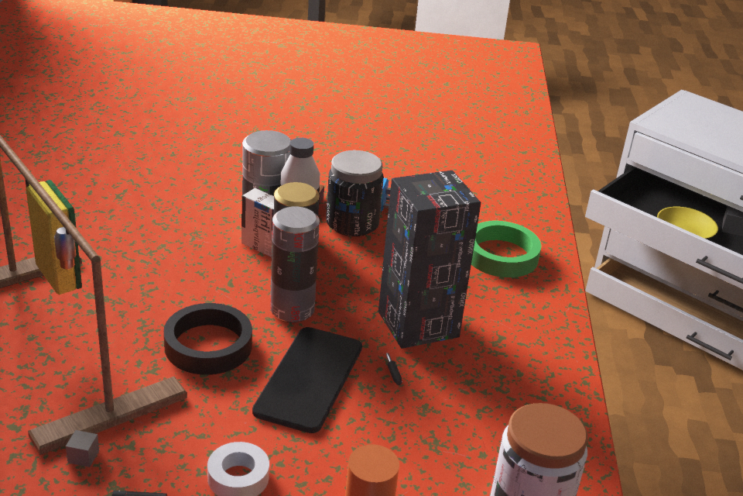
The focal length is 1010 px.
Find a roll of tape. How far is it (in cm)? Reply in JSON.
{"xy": [237, 458], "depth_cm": 99.3}
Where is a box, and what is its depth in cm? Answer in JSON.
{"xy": [427, 256], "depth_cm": 110.3}
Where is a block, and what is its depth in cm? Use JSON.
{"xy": [82, 448], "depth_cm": 97.1}
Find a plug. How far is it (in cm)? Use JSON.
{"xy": [394, 370], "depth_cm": 112.0}
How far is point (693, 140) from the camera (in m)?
2.571
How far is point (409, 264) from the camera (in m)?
1.106
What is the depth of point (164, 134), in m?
1.553
